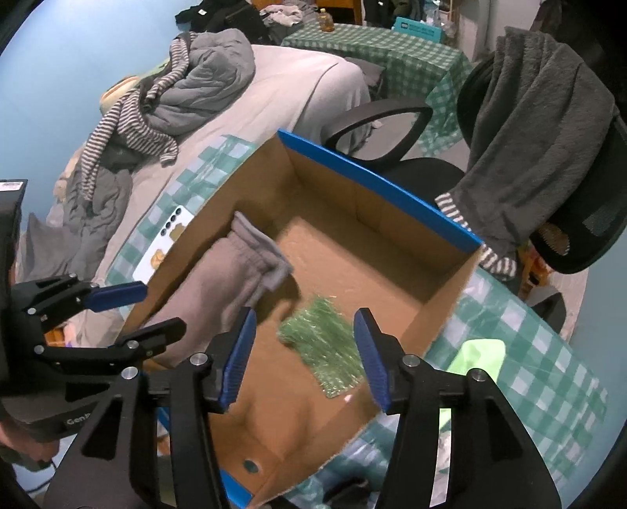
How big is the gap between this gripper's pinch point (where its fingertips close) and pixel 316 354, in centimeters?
13.5

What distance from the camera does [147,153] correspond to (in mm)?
825

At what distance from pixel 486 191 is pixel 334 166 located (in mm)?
443

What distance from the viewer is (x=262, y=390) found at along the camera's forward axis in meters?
0.255

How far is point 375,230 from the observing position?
10.91 inches

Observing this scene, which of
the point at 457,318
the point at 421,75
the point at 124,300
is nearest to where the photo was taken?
the point at 124,300

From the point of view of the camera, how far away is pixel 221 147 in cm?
40.4

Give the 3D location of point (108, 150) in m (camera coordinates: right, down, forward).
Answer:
(-0.844, -0.449, 0.720)

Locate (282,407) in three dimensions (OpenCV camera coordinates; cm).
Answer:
(-2.5, 18.1, 24.3)

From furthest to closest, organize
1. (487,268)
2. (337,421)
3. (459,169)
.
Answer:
(459,169)
(487,268)
(337,421)

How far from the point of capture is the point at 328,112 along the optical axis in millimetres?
861

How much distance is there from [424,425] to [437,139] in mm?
1429

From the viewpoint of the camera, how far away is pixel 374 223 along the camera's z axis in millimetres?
263

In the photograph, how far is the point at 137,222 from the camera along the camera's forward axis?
0.767 meters

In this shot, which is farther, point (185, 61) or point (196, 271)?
point (185, 61)

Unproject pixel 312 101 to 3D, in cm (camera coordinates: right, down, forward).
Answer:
(3.3, -57.9, 79.0)

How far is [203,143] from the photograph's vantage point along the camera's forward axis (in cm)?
80.6

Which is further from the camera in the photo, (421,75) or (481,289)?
(421,75)

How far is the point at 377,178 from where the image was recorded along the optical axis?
186mm

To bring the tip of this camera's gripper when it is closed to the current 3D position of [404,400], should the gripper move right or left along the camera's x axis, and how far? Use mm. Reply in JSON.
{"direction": "right", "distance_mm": 32}

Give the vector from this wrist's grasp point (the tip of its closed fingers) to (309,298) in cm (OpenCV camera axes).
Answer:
(0.6, 1.6, 15.0)

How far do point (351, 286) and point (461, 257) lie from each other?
12.9 cm

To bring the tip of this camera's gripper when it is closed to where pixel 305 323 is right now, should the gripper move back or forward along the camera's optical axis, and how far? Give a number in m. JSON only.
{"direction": "forward", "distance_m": 0.127}

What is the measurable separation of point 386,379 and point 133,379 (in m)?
0.090

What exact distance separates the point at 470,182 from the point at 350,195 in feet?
1.365

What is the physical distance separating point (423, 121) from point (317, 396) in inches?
24.39

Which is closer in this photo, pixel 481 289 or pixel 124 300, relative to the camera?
pixel 124 300
